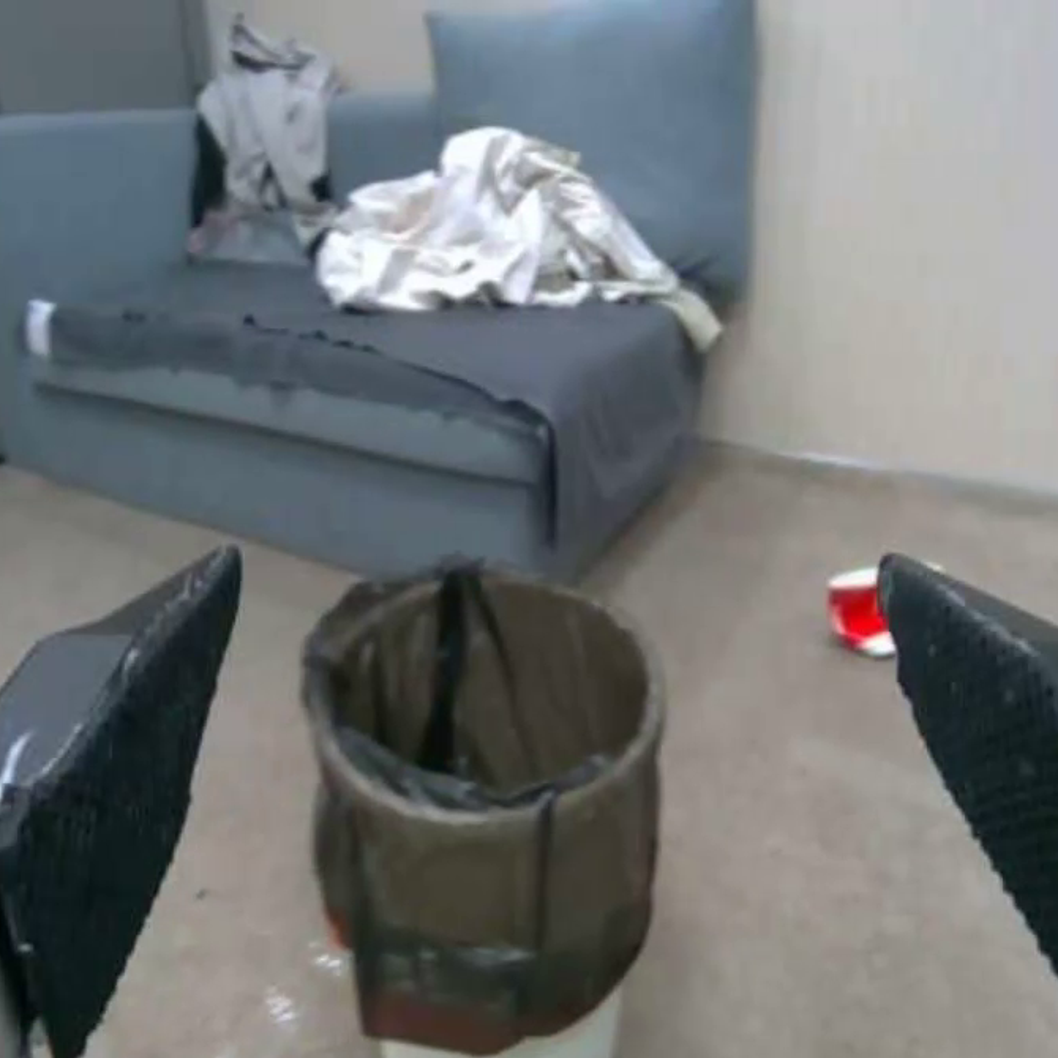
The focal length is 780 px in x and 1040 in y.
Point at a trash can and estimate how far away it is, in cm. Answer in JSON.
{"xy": [490, 823], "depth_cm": 42.7}
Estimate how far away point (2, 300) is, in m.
1.599
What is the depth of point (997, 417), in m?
1.375
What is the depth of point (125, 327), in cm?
137.3
